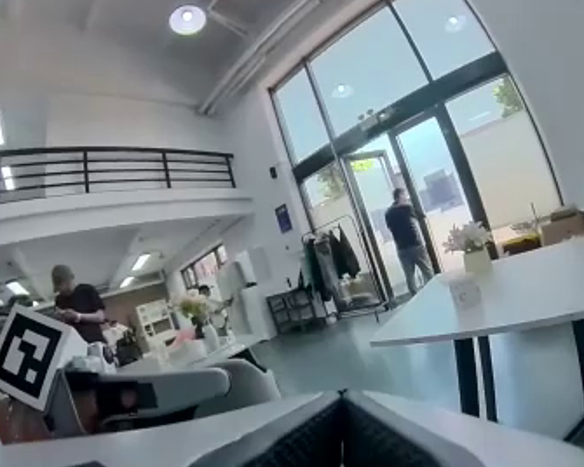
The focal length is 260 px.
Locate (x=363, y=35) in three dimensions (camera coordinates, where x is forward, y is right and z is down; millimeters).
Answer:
(3673, 1004, -3220)

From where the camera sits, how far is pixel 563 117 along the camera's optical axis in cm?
174.0

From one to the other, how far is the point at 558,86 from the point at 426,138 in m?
1.742

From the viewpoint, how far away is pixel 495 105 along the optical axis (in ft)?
8.126

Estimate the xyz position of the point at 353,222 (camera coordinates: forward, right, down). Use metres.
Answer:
(4.014, 0.937, -0.186)

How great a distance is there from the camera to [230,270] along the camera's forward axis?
5.268 m

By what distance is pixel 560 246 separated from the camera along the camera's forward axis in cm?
66.4

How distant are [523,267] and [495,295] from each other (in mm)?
260

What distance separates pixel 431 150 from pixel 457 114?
0.591 m

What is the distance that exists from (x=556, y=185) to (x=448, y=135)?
1.465m

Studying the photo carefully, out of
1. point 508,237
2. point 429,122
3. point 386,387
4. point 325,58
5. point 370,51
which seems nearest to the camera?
point 386,387

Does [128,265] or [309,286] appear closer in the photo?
[309,286]

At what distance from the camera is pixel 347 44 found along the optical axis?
3.892 meters

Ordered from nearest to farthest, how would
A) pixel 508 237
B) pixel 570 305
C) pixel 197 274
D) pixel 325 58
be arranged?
pixel 570 305 < pixel 508 237 < pixel 325 58 < pixel 197 274

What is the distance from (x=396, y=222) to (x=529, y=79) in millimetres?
2420

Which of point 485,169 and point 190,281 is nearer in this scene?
point 485,169

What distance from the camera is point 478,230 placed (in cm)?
79.8

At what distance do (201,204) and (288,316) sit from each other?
2.471 metres

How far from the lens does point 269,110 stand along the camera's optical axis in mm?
4919

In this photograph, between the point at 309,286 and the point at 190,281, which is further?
the point at 190,281

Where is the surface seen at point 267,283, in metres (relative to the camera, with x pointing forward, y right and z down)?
(5.028, -0.481, 0.943)

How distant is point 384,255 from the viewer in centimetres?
376.4

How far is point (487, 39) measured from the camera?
239.3 cm
